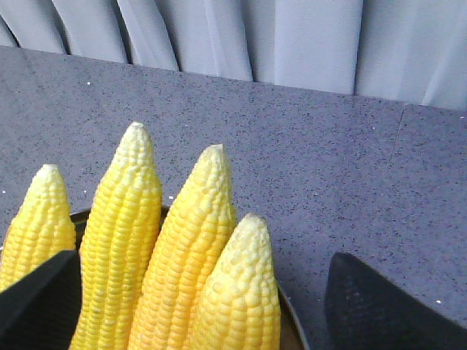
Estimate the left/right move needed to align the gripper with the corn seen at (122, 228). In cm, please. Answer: 4.5 cm left
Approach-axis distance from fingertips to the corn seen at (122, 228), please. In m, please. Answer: 0.095 m
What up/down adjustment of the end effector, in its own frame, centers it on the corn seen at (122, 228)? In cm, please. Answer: 3.1 cm down
